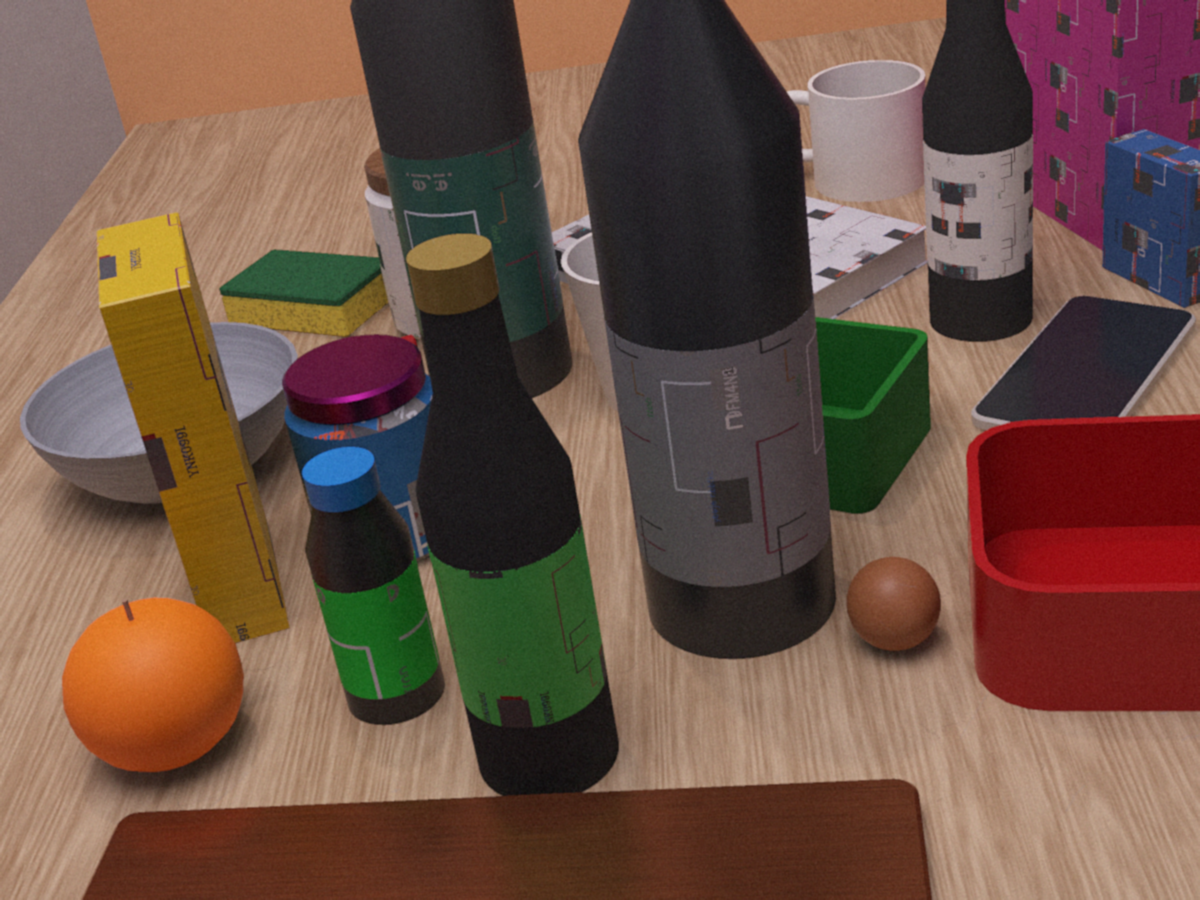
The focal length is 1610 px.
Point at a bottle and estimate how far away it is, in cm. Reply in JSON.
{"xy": [506, 542], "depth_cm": 58.8}
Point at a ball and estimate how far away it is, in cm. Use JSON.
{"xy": [893, 603], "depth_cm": 68.1}
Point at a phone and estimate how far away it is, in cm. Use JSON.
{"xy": [1087, 363], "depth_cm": 88.1}
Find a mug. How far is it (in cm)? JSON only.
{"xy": [866, 129], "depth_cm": 110.7}
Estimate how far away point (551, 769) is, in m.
0.644
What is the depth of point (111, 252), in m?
0.733
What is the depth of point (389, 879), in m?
0.610
